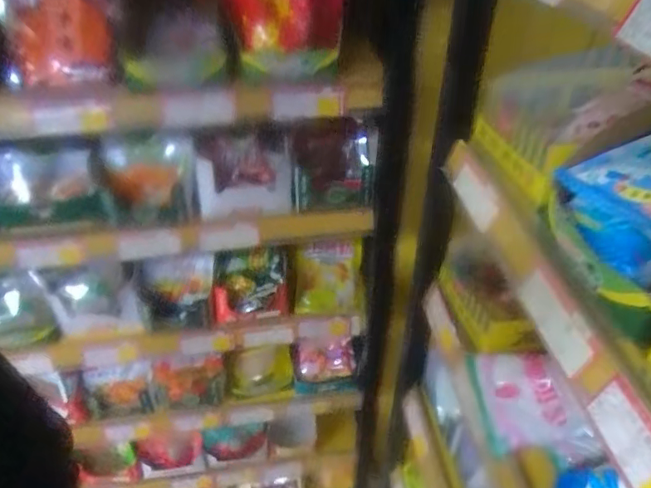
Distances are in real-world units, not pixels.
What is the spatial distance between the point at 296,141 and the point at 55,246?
0.361 metres

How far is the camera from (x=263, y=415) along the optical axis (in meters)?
1.023

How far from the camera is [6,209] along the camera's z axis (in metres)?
0.694

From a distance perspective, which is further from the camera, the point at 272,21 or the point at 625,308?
the point at 272,21

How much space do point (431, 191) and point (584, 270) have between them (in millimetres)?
542

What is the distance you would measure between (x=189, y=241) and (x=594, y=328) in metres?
0.548

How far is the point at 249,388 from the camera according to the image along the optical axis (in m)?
1.023

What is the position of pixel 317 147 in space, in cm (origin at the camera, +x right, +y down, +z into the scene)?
(-1.1, -13.4, 72.6)

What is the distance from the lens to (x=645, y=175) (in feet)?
1.140

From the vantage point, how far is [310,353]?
3.372ft

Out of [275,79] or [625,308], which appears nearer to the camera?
[625,308]

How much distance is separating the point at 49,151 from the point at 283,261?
1.248 ft

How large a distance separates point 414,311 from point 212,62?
68.9 cm

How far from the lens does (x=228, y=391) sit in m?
1.018

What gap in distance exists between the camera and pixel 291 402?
102.5 cm

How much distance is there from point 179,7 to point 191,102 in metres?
0.123

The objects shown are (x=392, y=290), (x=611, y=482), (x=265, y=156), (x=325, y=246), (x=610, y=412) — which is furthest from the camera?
(x=392, y=290)

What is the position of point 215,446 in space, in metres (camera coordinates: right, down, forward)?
(-0.227, 0.420, 1.085)

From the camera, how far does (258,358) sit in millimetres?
1012

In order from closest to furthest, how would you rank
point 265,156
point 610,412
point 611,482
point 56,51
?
point 610,412 < point 611,482 < point 56,51 < point 265,156

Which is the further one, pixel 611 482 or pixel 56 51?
pixel 56 51

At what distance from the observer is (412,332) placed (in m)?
1.178

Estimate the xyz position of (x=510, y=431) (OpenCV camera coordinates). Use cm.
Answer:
(16.9, 17.3, 48.1)
